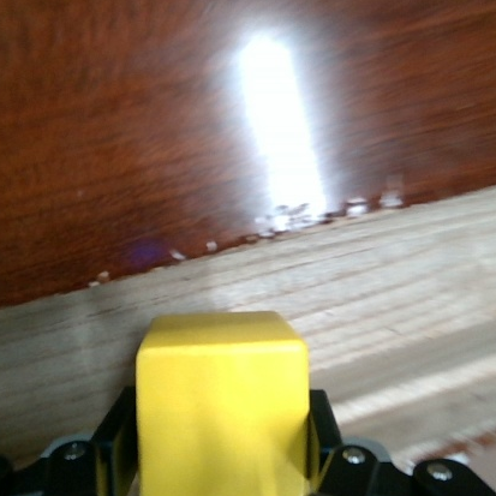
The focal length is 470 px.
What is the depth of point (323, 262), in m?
0.231
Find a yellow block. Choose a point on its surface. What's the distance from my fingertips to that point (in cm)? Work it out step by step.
Where the fingertips would meet: at (228, 413), depth ≈ 16.4 cm
Yellow block: at (222, 377), depth ≈ 13.2 cm
Forward = object depth − fingertip depth = 13.2 − 16.4 = -3.2 cm
Right of the fingertips ≈ 0.1 cm
Down from the fingertips ≈ -2.2 cm
Distance = √(forward² + right² + down²) = √((-3.2)² + 0.1² + (-2.2)²) = 3.9 cm
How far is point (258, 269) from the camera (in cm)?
22.4
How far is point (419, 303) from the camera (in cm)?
24.2
